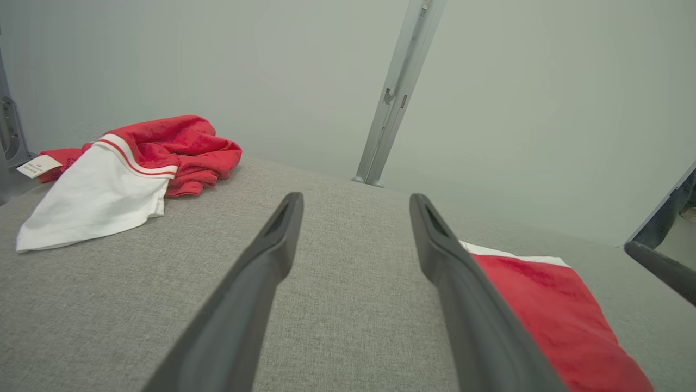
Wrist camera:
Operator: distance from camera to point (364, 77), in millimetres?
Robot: Approx. 672 millimetres.
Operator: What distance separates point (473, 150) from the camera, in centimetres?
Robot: Approx. 76.0 centimetres.
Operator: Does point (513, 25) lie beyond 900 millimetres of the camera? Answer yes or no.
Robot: No.
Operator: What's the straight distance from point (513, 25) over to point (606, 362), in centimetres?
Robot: Approx. 69.7 centimetres.
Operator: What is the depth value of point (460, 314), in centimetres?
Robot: Approx. 6.4 centimetres.
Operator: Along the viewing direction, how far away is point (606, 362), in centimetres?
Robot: Approx. 19.5 centimetres.
